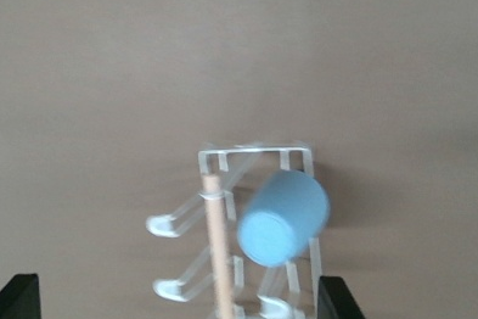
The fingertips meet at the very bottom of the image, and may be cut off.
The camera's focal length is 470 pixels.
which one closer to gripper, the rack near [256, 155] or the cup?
The cup
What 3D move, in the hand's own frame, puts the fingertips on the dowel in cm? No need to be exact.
2 centimeters right; 14 centimeters down; 26 centimeters forward
